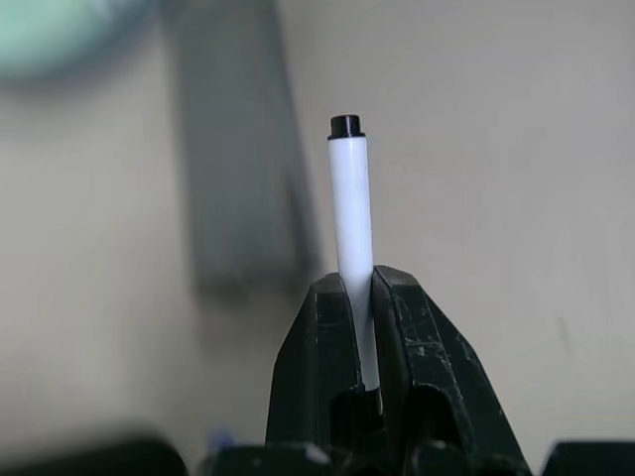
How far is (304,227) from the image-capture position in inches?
6.58

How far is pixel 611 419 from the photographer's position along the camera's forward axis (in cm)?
13.1

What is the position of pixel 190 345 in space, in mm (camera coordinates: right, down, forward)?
(-56, 47, 174)

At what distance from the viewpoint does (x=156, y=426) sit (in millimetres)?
169

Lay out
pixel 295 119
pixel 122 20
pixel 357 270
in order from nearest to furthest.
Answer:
1. pixel 357 270
2. pixel 295 119
3. pixel 122 20

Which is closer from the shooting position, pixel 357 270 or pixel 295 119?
pixel 357 270

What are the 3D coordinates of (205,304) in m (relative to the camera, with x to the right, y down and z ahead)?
(-0.050, 0.029, 0.175)

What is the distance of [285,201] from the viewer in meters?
0.172

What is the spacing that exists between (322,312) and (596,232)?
12.4cm

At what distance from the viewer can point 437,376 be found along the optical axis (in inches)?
2.45

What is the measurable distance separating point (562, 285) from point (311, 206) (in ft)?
0.332

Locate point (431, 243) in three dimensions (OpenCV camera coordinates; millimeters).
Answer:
(46, 1, 157)

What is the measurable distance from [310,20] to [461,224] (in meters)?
0.124

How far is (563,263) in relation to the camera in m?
0.144

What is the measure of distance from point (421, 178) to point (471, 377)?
0.369ft

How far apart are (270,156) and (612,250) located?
0.141m

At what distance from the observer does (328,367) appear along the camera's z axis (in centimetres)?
6.4

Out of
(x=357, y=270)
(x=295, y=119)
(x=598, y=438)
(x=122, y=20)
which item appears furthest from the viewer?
(x=122, y=20)

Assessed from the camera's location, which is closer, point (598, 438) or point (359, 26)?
point (598, 438)

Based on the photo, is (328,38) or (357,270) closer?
(357,270)

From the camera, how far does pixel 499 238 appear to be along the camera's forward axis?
0.151 metres

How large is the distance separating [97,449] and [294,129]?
0.171 metres

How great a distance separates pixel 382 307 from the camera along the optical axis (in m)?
0.081
